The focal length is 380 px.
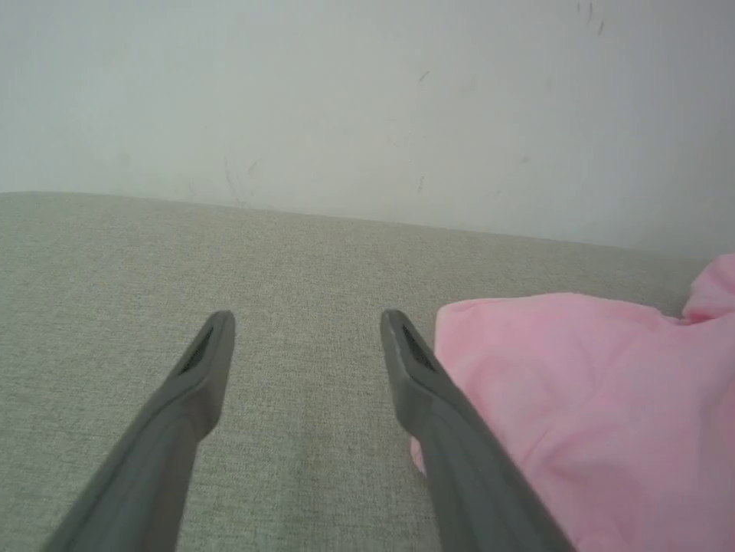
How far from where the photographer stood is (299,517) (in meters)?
0.14

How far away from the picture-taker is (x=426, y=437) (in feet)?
0.26

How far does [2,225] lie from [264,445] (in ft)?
1.09

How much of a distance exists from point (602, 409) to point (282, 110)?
1.467 feet

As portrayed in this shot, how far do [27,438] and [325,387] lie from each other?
0.14 m

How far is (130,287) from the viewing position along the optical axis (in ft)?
0.79

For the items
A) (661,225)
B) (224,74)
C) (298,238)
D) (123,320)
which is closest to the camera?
(123,320)

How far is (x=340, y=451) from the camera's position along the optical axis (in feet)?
0.56

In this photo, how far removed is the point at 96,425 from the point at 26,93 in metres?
0.52

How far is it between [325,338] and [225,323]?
0.14 m

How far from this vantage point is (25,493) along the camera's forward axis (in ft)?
0.43

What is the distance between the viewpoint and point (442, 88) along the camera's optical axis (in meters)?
0.46

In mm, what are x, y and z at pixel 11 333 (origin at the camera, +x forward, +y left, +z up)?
(193, 211, -33)

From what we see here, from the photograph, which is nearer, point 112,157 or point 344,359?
point 344,359

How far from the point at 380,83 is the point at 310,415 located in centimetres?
40.6

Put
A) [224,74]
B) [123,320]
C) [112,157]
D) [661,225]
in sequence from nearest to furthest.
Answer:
[123,320], [224,74], [112,157], [661,225]

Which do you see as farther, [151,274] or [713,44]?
[713,44]

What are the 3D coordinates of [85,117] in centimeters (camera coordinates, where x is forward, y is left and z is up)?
(45.7, 37.3, 21.2)

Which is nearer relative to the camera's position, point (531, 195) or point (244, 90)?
point (244, 90)

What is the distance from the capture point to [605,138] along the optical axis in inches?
19.86

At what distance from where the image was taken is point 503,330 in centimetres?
20.4

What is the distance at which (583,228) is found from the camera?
579 mm

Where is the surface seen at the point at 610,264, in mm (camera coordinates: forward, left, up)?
(379, -229, 11)
